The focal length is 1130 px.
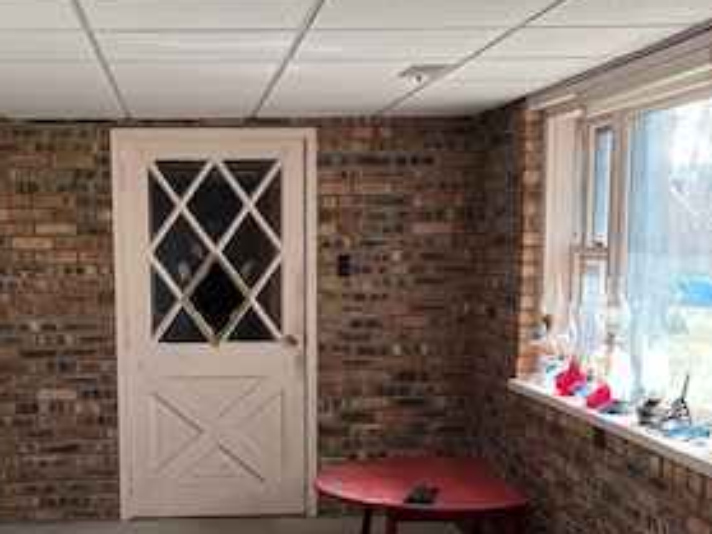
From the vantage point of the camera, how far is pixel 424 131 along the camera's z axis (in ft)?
21.6

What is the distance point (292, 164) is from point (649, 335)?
2437 millimetres

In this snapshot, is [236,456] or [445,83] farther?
[236,456]

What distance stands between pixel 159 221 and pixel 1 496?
72.1 inches

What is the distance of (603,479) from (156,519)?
282cm

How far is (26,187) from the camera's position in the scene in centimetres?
622

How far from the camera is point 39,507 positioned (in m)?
6.24

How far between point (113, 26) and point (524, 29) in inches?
52.8

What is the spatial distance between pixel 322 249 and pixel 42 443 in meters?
1.96

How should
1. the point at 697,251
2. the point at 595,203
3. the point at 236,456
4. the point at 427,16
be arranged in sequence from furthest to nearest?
the point at 236,456, the point at 595,203, the point at 697,251, the point at 427,16

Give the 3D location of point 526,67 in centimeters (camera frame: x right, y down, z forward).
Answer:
(67, -78, 475)

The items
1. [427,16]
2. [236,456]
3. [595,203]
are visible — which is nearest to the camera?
[427,16]

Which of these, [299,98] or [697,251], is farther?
[299,98]

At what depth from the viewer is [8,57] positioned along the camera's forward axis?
4092 mm

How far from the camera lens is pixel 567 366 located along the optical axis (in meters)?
5.39

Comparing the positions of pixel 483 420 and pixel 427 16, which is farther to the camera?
pixel 483 420

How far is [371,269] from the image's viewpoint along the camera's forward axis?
21.5ft

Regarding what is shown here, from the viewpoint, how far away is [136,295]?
6.36 metres

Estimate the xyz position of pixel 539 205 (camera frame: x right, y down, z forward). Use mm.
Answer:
(892, -288, 5780)

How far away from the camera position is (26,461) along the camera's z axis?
245 inches

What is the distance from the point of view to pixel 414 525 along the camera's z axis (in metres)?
6.40

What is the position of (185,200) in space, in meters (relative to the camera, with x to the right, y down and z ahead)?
(-0.97, -0.37, 6.40)

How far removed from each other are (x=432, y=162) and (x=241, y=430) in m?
1.88
